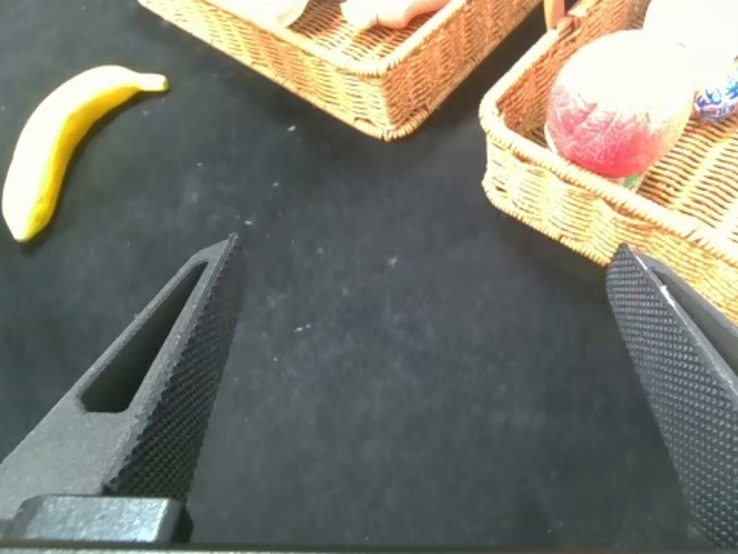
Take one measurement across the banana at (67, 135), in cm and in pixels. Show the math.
Actual size ≈ 16.2 cm
Edges: (2, 210), (126, 70)
Size in the image = √((126 − 2)² + (210 − 70)²) = 187 px
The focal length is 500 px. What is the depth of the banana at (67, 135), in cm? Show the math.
Depth = focal length × actual size ÷ size in the image = 500 × 16.2 ÷ 187 = 43.3 cm
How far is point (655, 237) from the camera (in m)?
0.25
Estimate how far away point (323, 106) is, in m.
0.40
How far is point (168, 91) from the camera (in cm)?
45.9
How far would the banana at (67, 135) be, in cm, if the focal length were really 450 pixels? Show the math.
Depth = focal length × actual size ÷ size in the image = 450 × 16.2 ÷ 187 = 39.0 cm
